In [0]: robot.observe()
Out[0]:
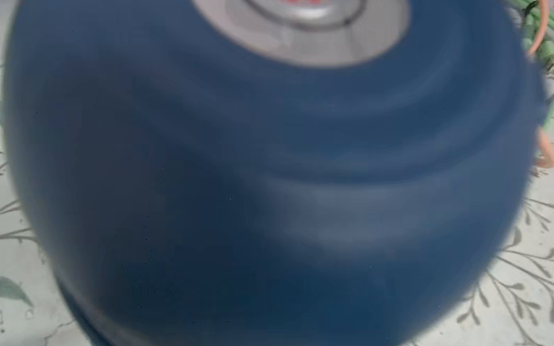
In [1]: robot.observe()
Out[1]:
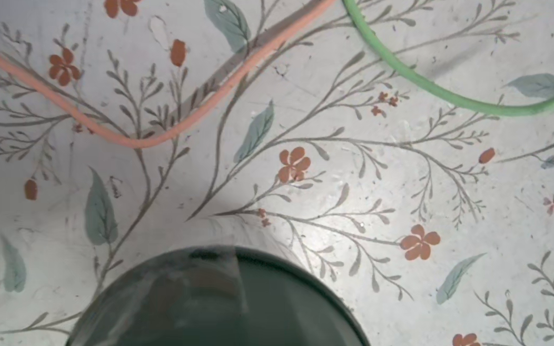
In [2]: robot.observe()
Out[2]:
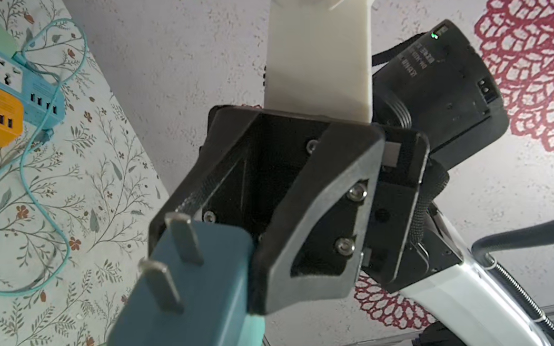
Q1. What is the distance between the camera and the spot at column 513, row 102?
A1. It's roughly 25.0 inches from the lens.

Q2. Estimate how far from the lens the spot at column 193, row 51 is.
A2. Roughly 25.8 inches.

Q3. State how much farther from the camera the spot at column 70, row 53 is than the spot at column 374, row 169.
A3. My estimate is 15.9 inches.

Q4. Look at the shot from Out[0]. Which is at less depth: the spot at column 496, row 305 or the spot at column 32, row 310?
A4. The spot at column 32, row 310 is in front.

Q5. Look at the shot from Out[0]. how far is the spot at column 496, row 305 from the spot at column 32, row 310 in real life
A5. They're about 7.2 inches apart.

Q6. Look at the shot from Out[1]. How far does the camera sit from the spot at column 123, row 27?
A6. It's about 5.5 inches away.

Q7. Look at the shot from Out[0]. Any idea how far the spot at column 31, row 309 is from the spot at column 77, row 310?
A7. About 0.7 inches apart.

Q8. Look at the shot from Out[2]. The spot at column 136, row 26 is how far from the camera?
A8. Looks like 25.6 inches.

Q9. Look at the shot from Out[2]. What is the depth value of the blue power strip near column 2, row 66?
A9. Approximately 14.8 inches.

